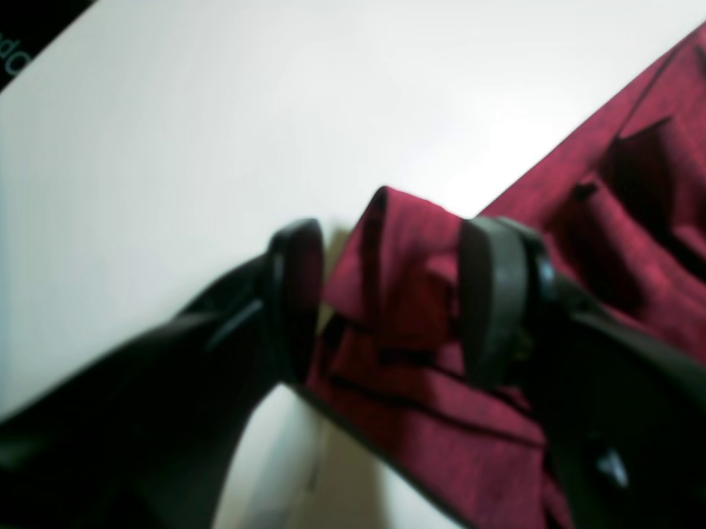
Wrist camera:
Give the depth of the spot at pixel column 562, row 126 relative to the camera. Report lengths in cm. 16.7 centimetres.
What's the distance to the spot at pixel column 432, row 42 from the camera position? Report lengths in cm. 17.4 centimetres.
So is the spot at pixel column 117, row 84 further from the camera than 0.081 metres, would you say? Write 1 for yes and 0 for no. 1
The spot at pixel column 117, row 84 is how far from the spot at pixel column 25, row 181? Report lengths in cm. 5.0 centimetres.
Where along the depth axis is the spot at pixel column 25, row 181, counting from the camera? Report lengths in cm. 16.1 centimetres.
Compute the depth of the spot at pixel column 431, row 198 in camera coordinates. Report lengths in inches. 6.3 inches.
